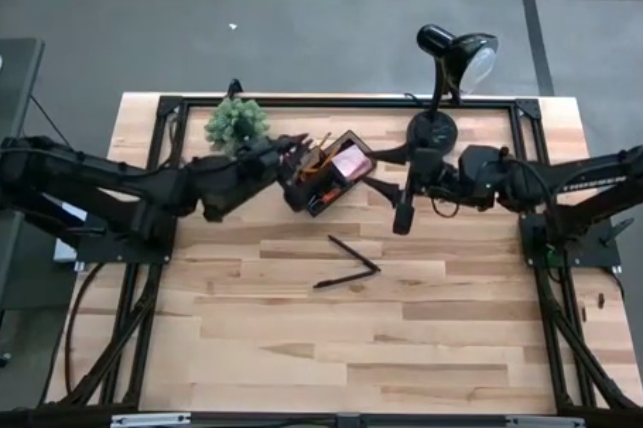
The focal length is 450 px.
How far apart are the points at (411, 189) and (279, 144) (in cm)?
23.7
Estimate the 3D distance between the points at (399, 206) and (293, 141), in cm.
22.4
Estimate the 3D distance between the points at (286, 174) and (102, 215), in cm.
37.1
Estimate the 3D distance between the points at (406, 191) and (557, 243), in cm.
39.9
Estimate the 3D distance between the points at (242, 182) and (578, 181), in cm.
52.0
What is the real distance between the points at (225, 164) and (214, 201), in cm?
6.6
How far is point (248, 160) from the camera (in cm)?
71.8
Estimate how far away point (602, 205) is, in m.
0.813
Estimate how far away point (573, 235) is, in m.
0.884
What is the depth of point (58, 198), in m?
0.771
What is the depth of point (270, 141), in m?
0.760
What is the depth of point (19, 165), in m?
0.690
